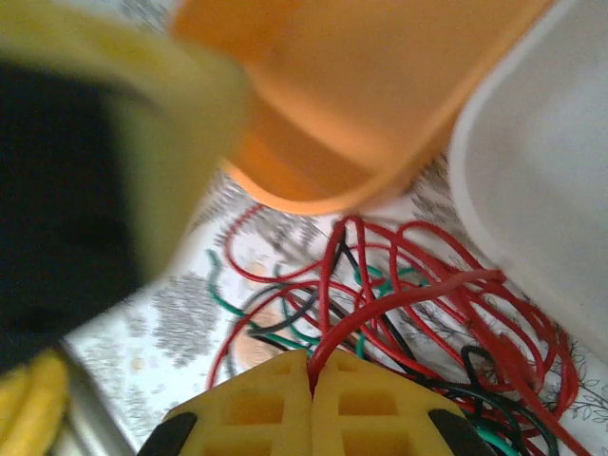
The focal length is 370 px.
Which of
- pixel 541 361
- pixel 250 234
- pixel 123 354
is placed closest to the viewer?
pixel 541 361

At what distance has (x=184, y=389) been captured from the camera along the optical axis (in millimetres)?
242

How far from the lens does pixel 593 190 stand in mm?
169

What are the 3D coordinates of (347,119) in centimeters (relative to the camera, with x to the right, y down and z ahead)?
(2.4, -6.5, 22.2)

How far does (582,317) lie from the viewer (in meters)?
0.17

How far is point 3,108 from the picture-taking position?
0.103 feet

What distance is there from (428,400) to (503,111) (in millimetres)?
145

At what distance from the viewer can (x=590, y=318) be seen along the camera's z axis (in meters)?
0.16

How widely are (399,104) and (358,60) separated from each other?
1.61 inches

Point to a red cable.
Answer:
(397,299)

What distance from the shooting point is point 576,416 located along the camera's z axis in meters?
0.16

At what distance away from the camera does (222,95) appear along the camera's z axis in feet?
0.21

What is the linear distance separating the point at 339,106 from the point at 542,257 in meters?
0.14

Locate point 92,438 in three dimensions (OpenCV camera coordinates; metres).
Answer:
(-0.155, 0.152, 0.265)

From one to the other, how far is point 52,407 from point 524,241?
32.5cm

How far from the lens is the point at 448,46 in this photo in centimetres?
20.4

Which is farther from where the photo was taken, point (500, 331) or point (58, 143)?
point (500, 331)

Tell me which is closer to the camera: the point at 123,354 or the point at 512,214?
the point at 512,214
